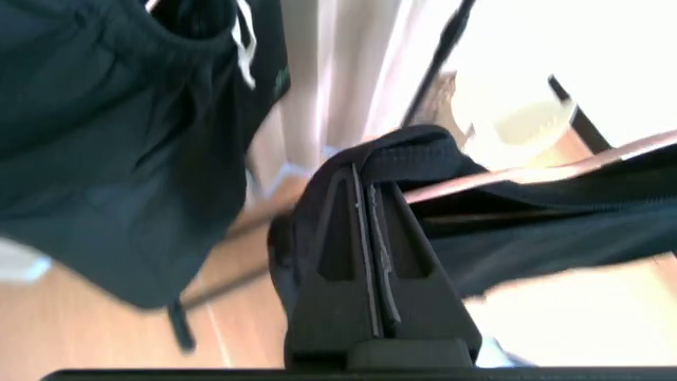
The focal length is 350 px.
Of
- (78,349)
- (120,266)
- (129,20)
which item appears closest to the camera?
(129,20)

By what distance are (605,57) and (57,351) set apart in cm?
207.4

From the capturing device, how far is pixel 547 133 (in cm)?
119.2

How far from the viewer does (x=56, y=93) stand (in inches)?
8.20

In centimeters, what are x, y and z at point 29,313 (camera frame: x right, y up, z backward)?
(-98.1, -39.6, -108.5)

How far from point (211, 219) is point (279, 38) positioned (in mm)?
299

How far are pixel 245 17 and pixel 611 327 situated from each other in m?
1.563

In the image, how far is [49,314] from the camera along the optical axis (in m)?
1.087

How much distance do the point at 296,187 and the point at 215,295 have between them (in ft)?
1.573

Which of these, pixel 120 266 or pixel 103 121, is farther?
pixel 120 266

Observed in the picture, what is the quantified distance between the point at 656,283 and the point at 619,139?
595mm

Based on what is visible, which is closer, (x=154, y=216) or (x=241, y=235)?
(x=154, y=216)

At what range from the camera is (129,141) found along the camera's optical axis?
238 mm

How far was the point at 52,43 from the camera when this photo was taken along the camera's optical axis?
0.668ft

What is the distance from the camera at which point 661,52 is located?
48.72 inches

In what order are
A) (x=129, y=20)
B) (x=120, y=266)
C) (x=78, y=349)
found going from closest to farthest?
1. (x=129, y=20)
2. (x=120, y=266)
3. (x=78, y=349)

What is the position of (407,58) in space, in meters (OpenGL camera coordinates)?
(0.201, 0.364, -0.941)

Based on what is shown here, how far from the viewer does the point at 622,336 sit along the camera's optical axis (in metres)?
1.218

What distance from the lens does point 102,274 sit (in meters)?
0.348

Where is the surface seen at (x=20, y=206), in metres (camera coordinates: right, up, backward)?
(-0.213, -0.011, -0.229)

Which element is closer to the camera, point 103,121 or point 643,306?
point 103,121

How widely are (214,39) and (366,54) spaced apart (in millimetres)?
644

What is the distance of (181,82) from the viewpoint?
266 millimetres
